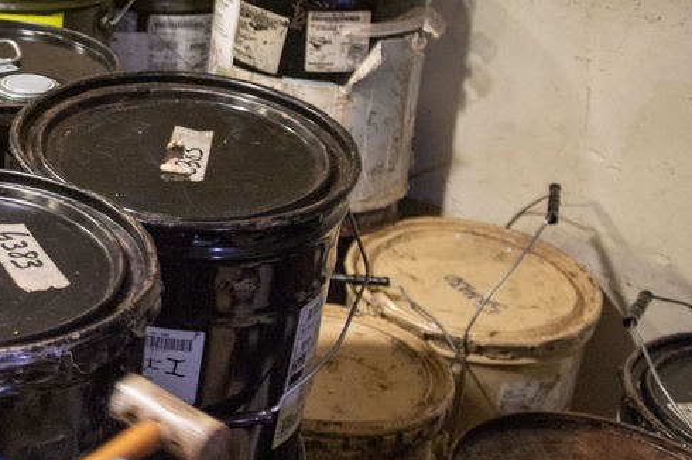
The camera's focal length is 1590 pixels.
### What depth does the camera see the beige plastic lid located at <462, 282> at?
173 centimetres

### How long is the beige plastic lid located at <462, 282> in reality?
28 centimetres

